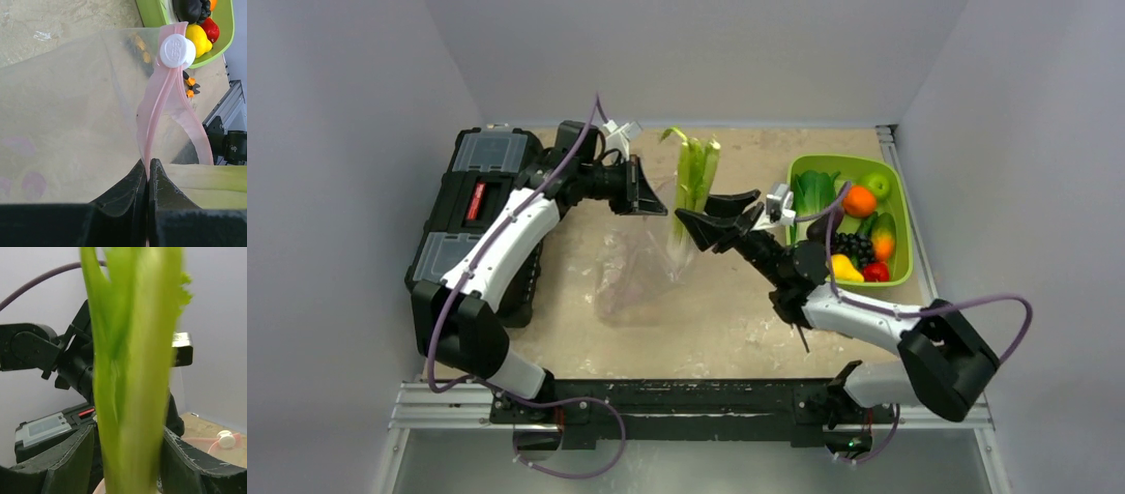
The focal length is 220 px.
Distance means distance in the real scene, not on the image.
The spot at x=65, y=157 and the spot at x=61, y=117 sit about 63mm from each other.
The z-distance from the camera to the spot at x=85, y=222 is 33mm.
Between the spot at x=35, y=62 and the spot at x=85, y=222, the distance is 339mm.
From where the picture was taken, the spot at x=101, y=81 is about 403mm away.
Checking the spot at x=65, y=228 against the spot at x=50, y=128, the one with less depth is the spot at x=65, y=228.
